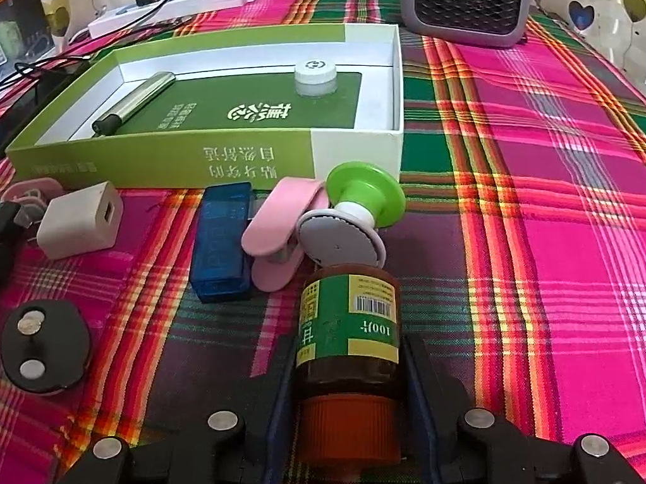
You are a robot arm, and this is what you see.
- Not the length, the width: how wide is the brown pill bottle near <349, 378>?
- 2.7 cm
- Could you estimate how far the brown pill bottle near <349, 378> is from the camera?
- 9.4 cm
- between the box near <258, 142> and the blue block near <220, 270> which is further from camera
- the box
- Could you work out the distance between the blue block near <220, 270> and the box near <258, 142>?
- 5.8 cm
